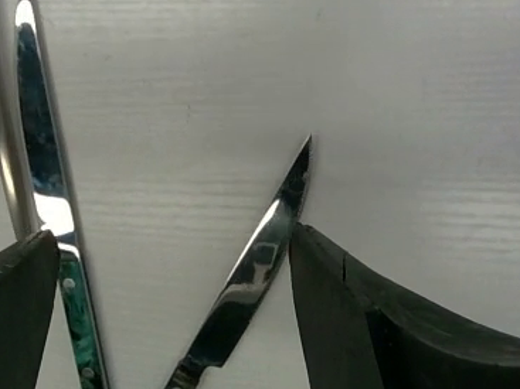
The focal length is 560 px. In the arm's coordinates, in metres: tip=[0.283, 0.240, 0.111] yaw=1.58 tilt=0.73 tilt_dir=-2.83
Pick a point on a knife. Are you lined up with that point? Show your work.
Knife: at (251, 277)
Going straight down, the gripper lands at: (236, 176)
Gap right in the image ≈ 0.007 m
Gap up in the image ≈ -0.045 m
Image right, in the arm's axes = (cos(yaw), sin(yaw)) = (cos(1.58), sin(1.58)) = (-0.009, 1.000)
Image up, in the arm's axes = (-sin(yaw), cos(yaw)) = (-1.000, -0.009)
Move = gap right * image right + gap up * image up = 0.007 * (-0.009, 1.000) + (-0.045) * (-1.000, -0.009) = (0.045, 0.007) m
Target = tip + move = (0.283, 0.240) + (0.045, 0.007) = (0.328, 0.247) m
Distance to move = sqrt(0.045^2 + 0.007^2) = 0.046 m
Lined up (within 0.02 m)? 0.046 >= 0.02, so no
